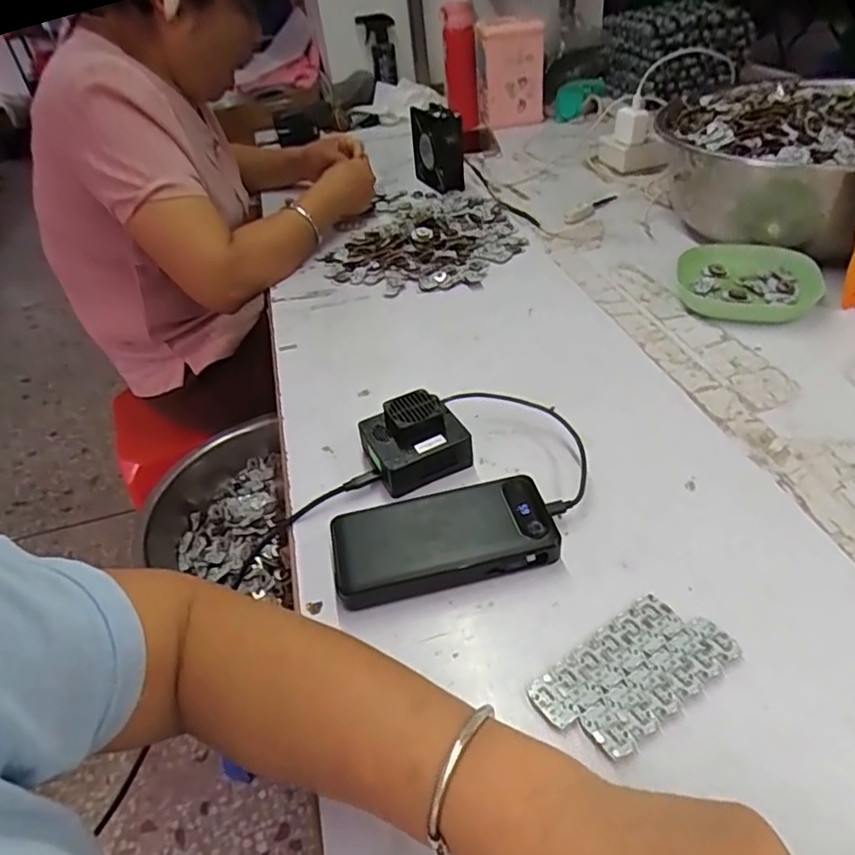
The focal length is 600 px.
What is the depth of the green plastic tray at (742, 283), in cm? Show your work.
Opposite edges: (676, 282), (825, 285)
Physical size ≈ 16.9 cm
Size in the image = √((825 - 676)² + (285 - 282)²) = 149 px
Distance from the camera = focal length · physical size / size in the image = 600 · 16.9 / 149 = 68.1 cm
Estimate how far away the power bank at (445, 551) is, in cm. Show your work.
Opposite edges: (332, 566), (551, 515)
Physical size ≈ 16.3 cm
Size in the image = √((551 - 332)² + (566 - 515)²) = 225 px
Distance from the camera = focal length · physical size / size in the image = 600 · 16.3 / 225 = 43.5 cm
